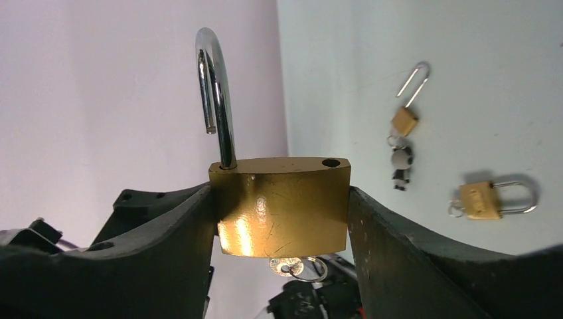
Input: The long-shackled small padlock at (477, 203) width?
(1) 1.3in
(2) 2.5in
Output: 1
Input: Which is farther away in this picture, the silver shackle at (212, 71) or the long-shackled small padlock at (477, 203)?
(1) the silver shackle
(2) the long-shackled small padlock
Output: 2
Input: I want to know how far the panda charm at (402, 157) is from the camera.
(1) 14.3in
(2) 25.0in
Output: 1
